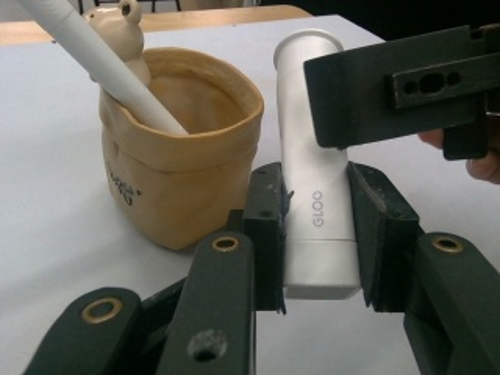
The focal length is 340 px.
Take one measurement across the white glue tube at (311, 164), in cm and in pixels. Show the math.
Real span ≈ 1.8 cm
Opposite edges: (282, 166), (348, 163)
Span in pixels = √((348 − 282)² + (166 − 163)²) = 66 px
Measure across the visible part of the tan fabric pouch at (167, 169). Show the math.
Real span ≈ 10.1 cm
Opposite edges: (153, 240), (193, 52)
Span in pixels = √((193 − 153)² + (240 − 52)²) = 192 px
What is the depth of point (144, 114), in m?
0.141
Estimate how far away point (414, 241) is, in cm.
7.2
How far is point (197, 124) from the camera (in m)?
0.203
